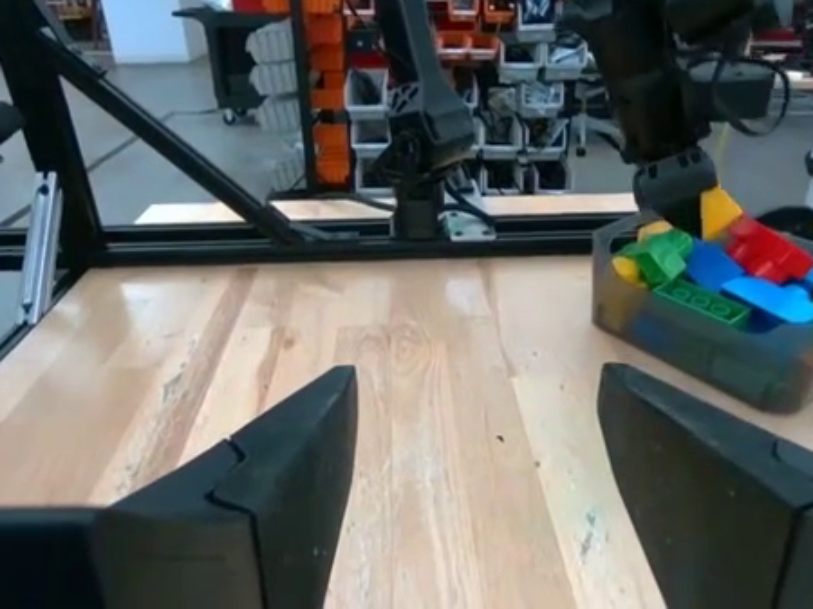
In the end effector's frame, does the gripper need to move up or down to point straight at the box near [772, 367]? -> In the end effector's frame, the vertical direction toward the box near [772, 367] is down.
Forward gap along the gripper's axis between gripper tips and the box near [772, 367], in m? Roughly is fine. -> It's 0.27 m.
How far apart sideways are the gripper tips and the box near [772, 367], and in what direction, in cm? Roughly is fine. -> For the box near [772, 367]: 24 cm to the right.
